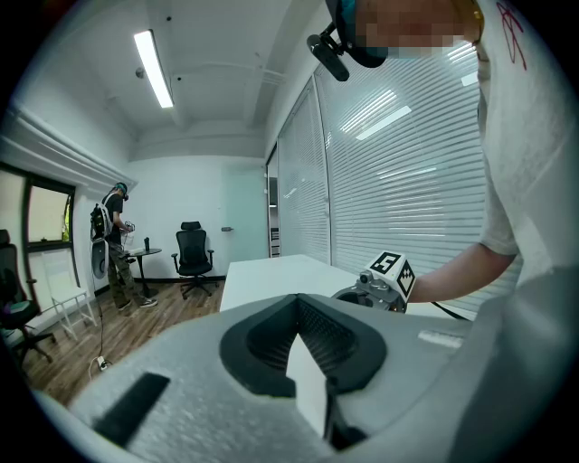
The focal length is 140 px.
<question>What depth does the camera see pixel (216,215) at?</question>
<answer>Pixel (216,215) sits about 246 cm away.</answer>
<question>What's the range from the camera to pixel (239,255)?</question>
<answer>It's roughly 262 cm from the lens.</answer>
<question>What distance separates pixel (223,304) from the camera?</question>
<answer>Looks like 43 cm.</answer>
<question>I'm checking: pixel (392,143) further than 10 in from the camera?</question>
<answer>yes</answer>
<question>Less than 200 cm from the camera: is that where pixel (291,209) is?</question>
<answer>yes</answer>
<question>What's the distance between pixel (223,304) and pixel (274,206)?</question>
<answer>Around 258 cm, point to point.</answer>
